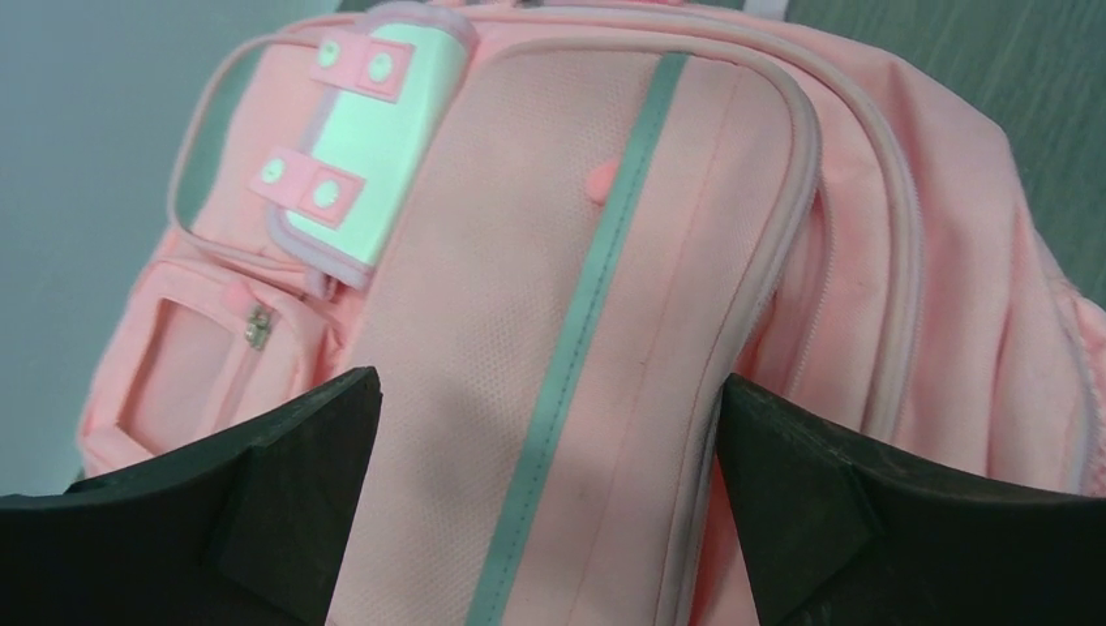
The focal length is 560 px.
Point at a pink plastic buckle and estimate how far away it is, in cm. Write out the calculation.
Pixel: (305, 185)
Endpoints: (294, 212), (316, 160)
Size in pixels = √((316 − 294)² + (212 − 160)²) = 56 px
Real size ≈ 2.4 cm
Depth = focal length × real size ÷ size in pixels = 560 × 2.4 ÷ 56 = 24.0 cm
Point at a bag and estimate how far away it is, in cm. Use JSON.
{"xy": [558, 208], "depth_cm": 18.5}
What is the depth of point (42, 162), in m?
0.445
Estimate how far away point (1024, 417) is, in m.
0.152
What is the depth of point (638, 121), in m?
0.174
